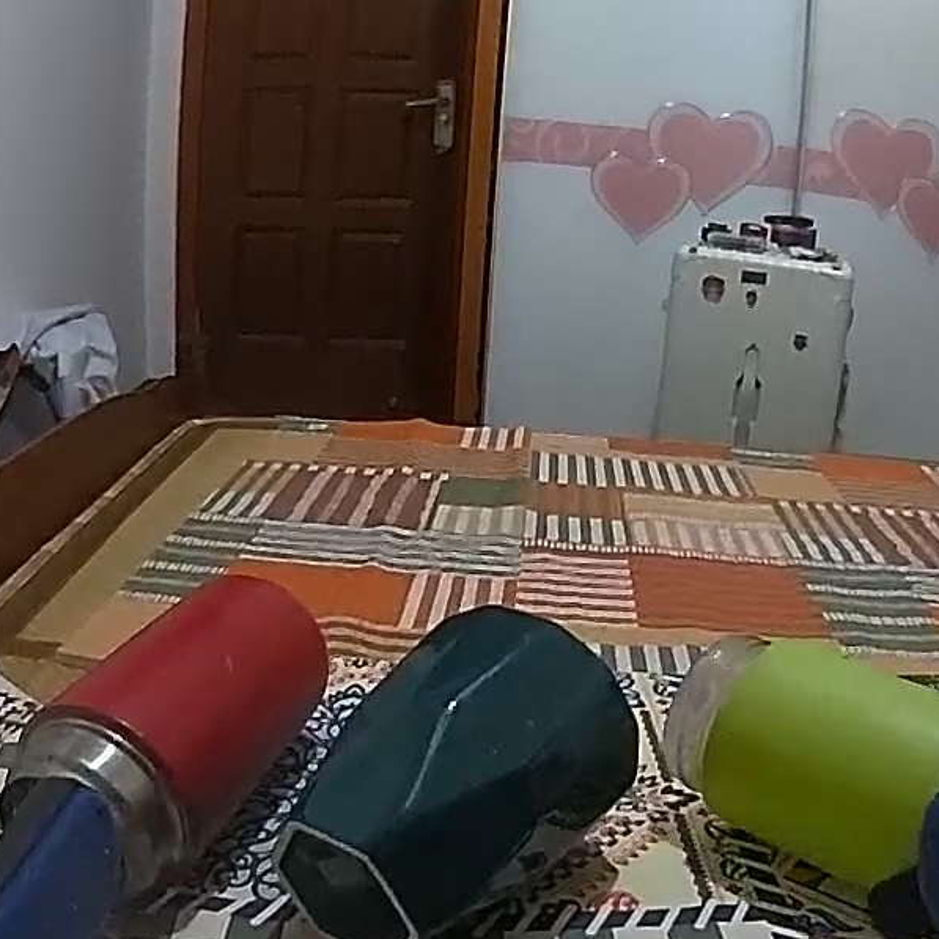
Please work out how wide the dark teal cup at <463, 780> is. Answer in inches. That'd be about 2.4 in.
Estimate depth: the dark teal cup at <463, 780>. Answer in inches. Estimated at 8.6 in.
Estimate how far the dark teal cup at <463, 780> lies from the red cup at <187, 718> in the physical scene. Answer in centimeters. About 8.0 cm apart.
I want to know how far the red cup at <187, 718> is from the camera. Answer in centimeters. The depth is 24.4 cm.
